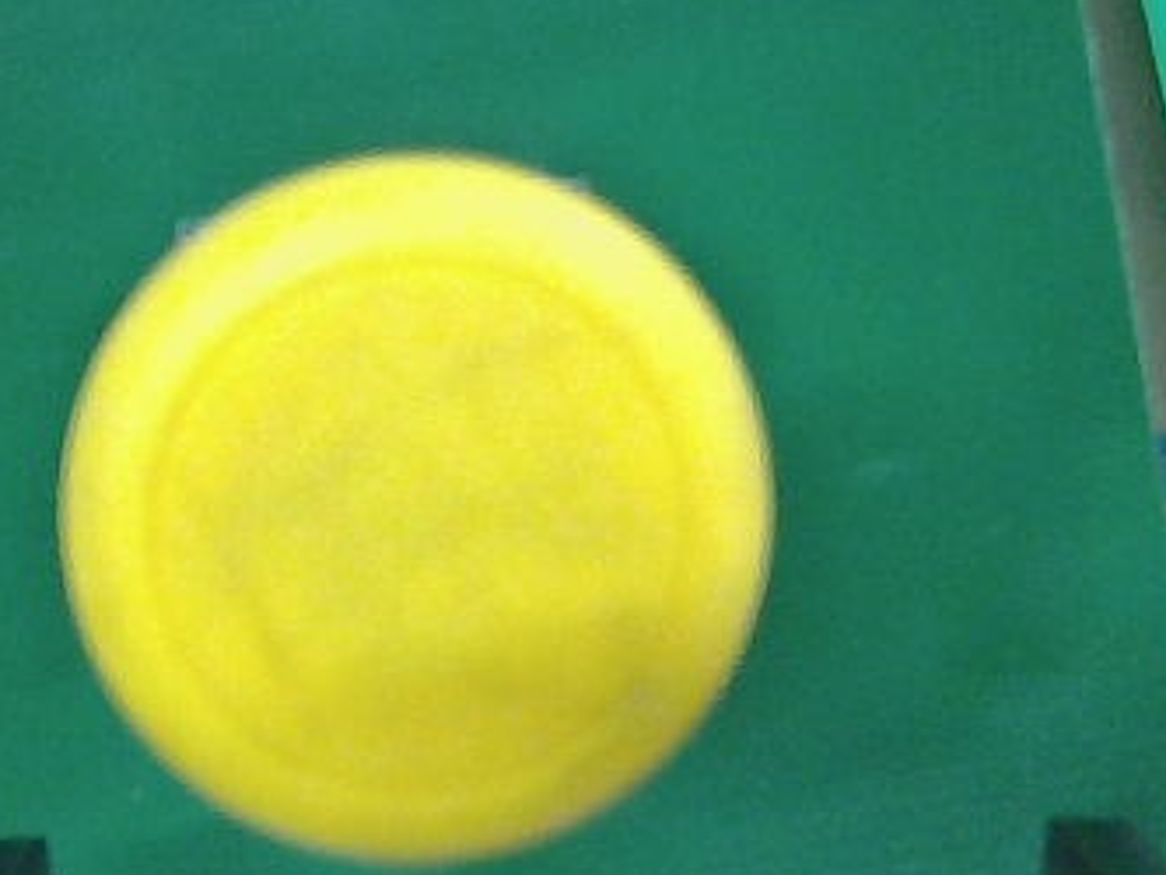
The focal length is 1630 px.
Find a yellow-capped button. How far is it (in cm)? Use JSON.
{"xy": [421, 505], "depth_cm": 14.2}
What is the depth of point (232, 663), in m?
0.143
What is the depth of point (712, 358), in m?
0.145
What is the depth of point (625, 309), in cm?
14.1
